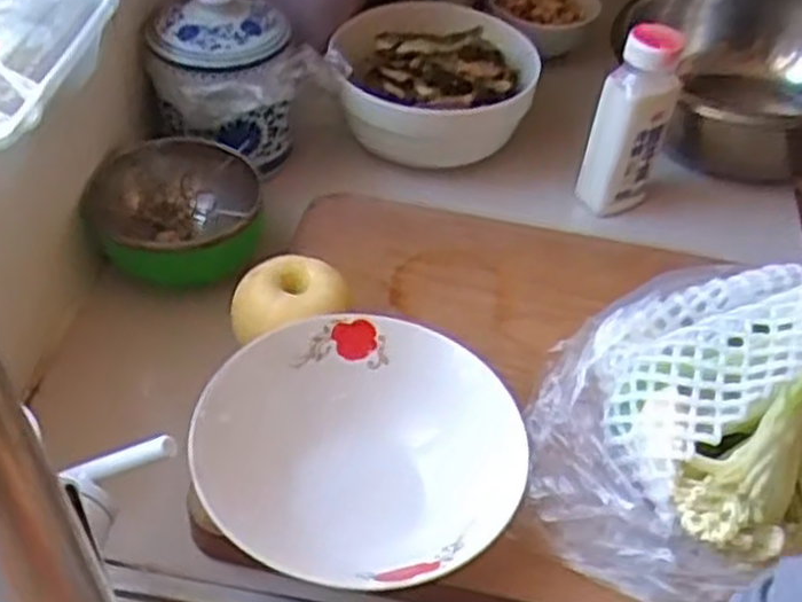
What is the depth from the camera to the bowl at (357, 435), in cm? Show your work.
Opposite edges: (188, 452), (528, 452)
Physical size across the view ≈ 18.8 cm
Size in the image = 528 - 188 = 340 px
Focal length ≈ 910 px
Distance from the camera = focal length × physical size / size in the image = 910 × 18.8 / 340 = 50.3 cm
